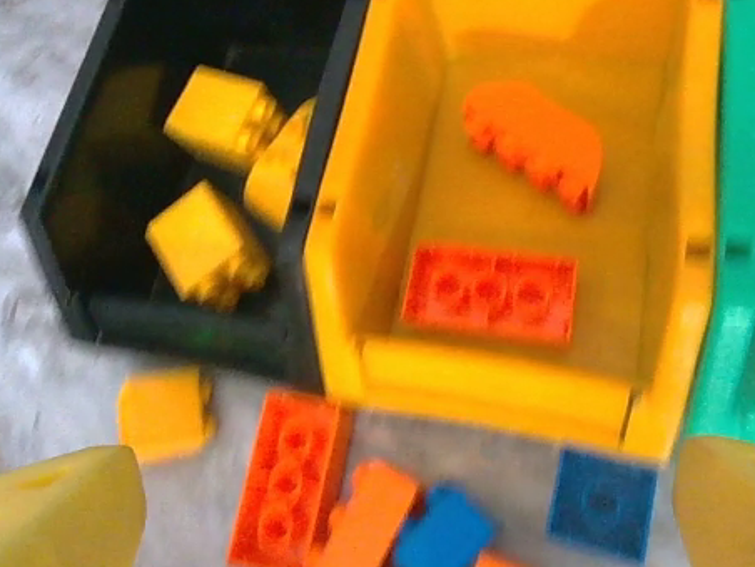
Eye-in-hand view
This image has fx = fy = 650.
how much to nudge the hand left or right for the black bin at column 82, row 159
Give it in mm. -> left 130 millimetres
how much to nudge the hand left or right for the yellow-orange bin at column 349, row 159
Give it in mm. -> left 18 millimetres
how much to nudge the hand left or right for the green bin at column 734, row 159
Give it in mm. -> right 95 millimetres
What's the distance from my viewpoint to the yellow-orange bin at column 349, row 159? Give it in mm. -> 218 millimetres
